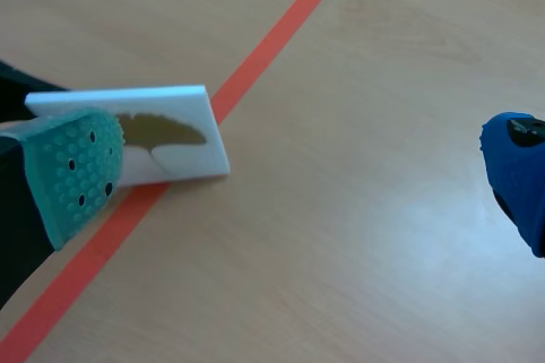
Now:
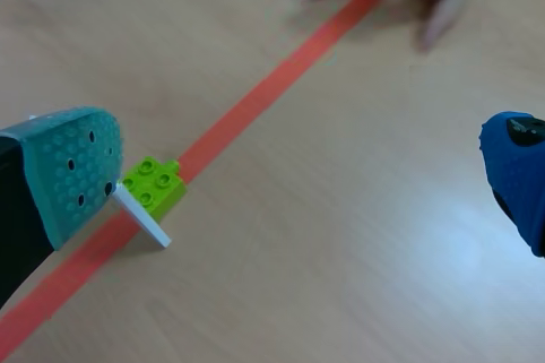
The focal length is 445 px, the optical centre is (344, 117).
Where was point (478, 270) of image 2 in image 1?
[443, 273]
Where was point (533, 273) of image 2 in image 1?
[500, 266]
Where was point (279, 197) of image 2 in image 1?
[231, 230]
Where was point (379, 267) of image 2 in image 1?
[342, 286]
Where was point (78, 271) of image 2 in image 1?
[20, 346]
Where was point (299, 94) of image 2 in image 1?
[240, 121]
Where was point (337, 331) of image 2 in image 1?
[307, 361]
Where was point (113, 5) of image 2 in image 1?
[35, 55]
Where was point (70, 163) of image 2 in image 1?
on the gripper
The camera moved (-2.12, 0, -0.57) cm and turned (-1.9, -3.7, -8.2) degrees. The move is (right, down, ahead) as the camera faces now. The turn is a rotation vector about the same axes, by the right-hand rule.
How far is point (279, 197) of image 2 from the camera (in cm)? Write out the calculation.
Same point in image 1: (231, 230)
Lens distortion: small
Without the rotation = (231, 230) rotated by (1.9, 3.7, 8.2) degrees = (248, 198)
Parallax in x = 248 − 279 = -31 px
Pixels from centre = 248 − 344 = -96 px
Depth = (focal length × move right − pixels from centre × move ahead) / parallax = (445 × (-2.12) − (-96) × (-0.57)) / (-31) = (-943.4 − 54.72) / (-31) = -998.12 / (-31) = 32.2 cm
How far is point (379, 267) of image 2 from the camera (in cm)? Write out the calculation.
Same point in image 1: (342, 286)
Lens distortion: small
Without the rotation = (342, 286) rotated by (1.9, 3.7, 8.2) degrees = (348, 269)
Parallax in x = 348 − 379 = -31 px
Pixels from centre = 348 − 344 = 4 px
Depth = (focal length × move right − pixels from centre × move ahead) / parallax = (445 × (-2.12) − 4 × (-0.57)) / (-31) = (-943.4 − (-2.28)) / (-31) = -941.12 / (-31) = 30.4 cm
